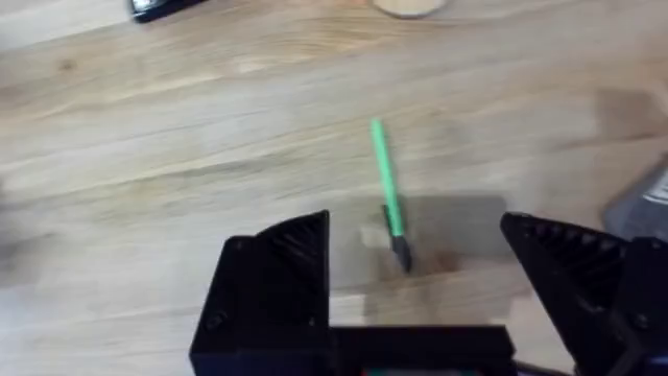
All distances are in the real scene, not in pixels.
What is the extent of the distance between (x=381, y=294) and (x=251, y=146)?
19.2 cm

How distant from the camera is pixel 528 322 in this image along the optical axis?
0.33 meters

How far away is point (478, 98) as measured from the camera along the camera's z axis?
35.9 centimetres

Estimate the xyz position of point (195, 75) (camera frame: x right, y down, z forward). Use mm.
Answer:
(-145, -124, 406)

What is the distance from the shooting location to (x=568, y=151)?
13.41 inches

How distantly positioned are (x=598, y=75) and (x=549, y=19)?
70 millimetres

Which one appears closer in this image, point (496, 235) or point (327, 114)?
point (496, 235)

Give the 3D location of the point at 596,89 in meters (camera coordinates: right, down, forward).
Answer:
(0.241, -0.093, 0.345)

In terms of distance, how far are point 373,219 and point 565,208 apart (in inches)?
6.63

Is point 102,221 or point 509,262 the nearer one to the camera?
point 509,262

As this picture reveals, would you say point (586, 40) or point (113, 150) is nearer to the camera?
point (586, 40)

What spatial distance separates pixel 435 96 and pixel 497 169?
0.09 meters

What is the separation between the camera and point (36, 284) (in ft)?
1.31

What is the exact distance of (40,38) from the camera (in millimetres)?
443

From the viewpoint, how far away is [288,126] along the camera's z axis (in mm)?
383

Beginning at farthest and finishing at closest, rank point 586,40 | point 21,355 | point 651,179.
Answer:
point 21,355 → point 586,40 → point 651,179

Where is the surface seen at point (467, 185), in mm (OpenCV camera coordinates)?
(125, -6, 349)

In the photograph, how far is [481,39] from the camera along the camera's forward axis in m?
0.37

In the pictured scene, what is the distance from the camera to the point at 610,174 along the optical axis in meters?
0.33

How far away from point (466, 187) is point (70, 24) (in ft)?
1.56

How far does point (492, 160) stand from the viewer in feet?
1.15

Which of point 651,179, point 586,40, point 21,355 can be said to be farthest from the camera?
point 21,355

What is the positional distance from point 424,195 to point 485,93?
0.372 feet
